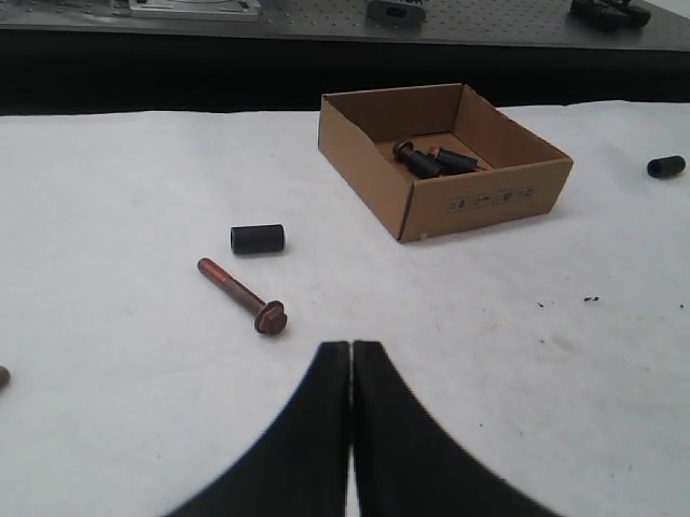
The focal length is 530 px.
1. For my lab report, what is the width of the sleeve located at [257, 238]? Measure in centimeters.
I'd estimate 1.8 centimeters.
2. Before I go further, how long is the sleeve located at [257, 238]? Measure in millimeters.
Maybe 34 millimeters.
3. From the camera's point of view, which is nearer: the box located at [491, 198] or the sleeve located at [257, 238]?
The nearer one is the sleeve.
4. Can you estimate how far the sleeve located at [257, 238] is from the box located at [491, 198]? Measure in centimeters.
I'd say 17.5 centimeters.
